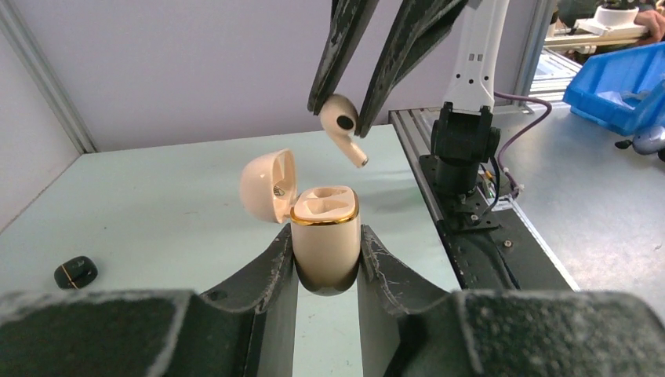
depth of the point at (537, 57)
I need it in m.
It's about 0.723 metres away.
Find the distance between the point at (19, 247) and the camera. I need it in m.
Looks like 0.525 metres.
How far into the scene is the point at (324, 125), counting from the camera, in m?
0.127 metres or so.
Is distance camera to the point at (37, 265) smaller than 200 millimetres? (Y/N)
N
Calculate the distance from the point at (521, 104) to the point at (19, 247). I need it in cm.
roughly 100.6 centimetres
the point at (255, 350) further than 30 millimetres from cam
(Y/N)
Y
